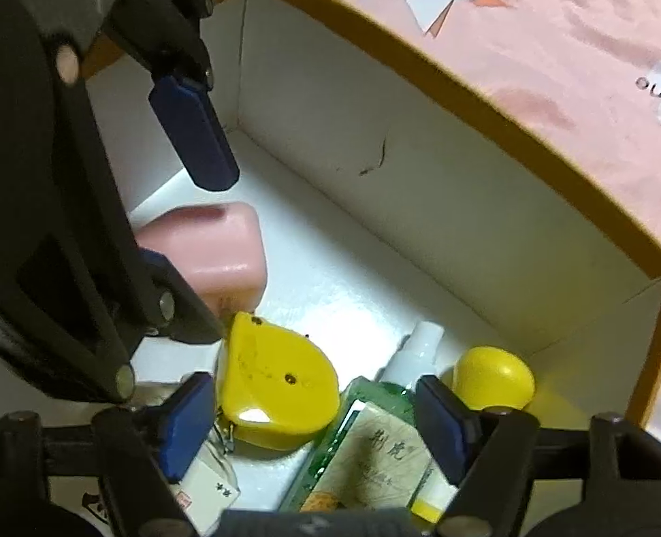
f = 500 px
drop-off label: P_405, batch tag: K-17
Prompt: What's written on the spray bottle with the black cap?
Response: Its cap is white, not black.

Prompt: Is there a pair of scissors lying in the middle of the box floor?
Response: No, there are no scissors there.

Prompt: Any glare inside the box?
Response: Yes, bright glare on the white floor.

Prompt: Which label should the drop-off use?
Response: The drop-off label is P_405.

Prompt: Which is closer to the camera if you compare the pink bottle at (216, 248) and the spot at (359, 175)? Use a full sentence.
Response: Comparing how far the pink bottle at (216, 248) and the spot at (359, 175) are from the camera, the nearer is the pink bottle at (216, 248).

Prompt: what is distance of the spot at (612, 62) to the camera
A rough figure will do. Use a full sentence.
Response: The spot at (612, 62) appears at a camera distance of 407 millimeters.

